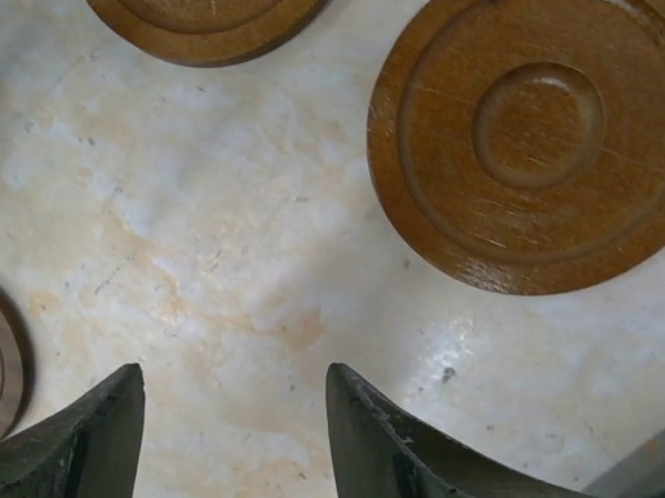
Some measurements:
**What's the sideways correction so the jaws line up with the brown coaster @ (555, 96) in inches? Use a full sentence.**
The arm's lateral step to align the jaws with the brown coaster @ (555, 96) is 4.1 inches right.

**Compute the distance along the gripper's forward axis from the finger tips to the brown coaster @ (555, 96). Give it in inches. Use a full sentence.**
The approach depth from the fingertips to the brown coaster @ (555, 96) is about 3.5 inches.

